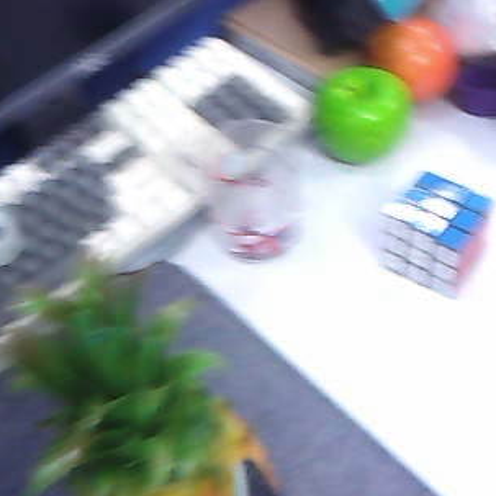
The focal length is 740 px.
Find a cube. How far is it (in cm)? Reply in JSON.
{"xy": [434, 223], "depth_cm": 53.0}
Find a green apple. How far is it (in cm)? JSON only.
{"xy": [362, 105], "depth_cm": 61.9}
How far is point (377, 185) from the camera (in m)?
0.642
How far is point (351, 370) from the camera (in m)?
0.528
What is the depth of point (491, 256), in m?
0.573
